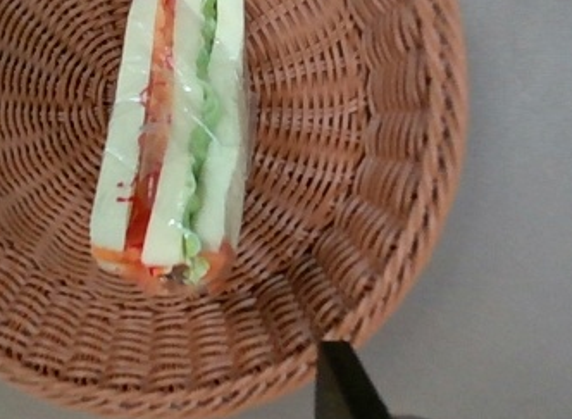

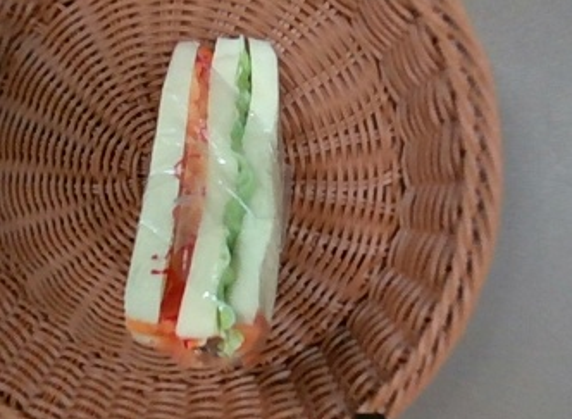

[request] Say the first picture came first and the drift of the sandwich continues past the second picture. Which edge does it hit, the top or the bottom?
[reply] The bottom.
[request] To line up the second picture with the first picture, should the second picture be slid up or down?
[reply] Up.
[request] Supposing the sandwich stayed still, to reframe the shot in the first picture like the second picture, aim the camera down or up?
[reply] Up.
